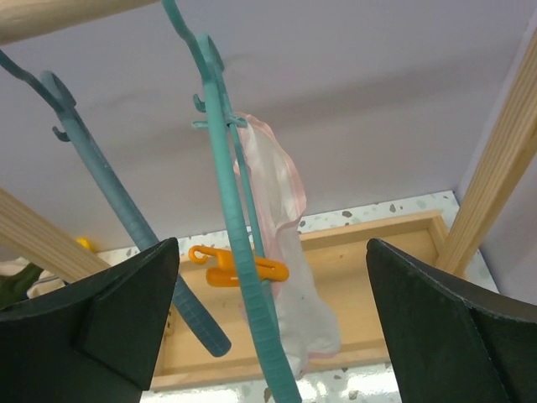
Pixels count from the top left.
**Pick up or down. In the frame, which way is the orange clothespin at (221, 276) from the teal clip at (222, 121)?
(a) down
(b) up**
a

**From the wrist camera's view, toward which side should the orange clothespin at (221, 276) be moved to get in line with the gripper?
(a) right
(b) left**
a

**right or left: gripper position relative to the teal clip at (222, 121) in the photo?
(a) right
(b) left**
a

